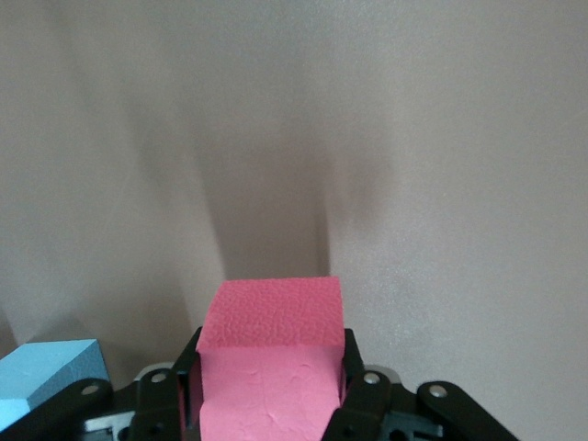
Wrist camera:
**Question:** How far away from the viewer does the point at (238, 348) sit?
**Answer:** 5.2 inches

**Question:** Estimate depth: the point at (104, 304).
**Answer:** 9.6 inches

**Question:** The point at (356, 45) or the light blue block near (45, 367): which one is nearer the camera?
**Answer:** The point at (356, 45)

